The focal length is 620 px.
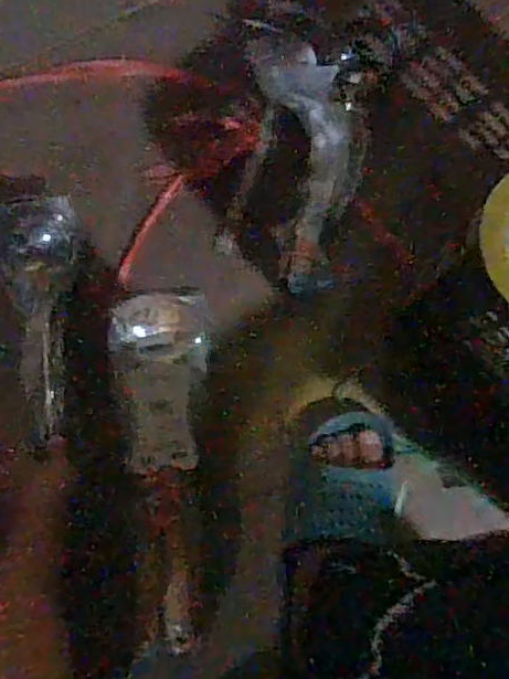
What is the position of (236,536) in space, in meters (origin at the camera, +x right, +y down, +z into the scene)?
(-0.018, 0.204, 0.652)

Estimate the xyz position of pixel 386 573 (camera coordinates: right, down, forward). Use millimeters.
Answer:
(134, 236, 633)

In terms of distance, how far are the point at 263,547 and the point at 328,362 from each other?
210mm

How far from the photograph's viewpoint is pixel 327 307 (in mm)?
712

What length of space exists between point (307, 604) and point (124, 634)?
182 millimetres

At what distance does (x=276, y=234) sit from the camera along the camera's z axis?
2.348ft

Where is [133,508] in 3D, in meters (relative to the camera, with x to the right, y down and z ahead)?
(-0.126, 0.174, 0.649)

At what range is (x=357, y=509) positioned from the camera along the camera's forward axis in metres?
0.658

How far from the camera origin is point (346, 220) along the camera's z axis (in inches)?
27.71

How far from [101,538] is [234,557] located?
0.138 m

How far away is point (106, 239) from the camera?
0.725 metres

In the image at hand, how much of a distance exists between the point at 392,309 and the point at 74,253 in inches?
14.47

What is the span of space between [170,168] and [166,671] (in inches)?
21.65

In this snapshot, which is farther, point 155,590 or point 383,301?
point 383,301

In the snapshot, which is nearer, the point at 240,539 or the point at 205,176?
the point at 240,539

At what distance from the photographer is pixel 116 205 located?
735 millimetres

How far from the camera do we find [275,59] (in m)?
0.739

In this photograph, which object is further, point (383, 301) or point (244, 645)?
point (383, 301)

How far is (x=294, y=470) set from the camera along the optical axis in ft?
2.211

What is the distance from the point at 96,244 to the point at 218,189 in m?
0.161

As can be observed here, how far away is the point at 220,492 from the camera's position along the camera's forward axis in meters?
0.662
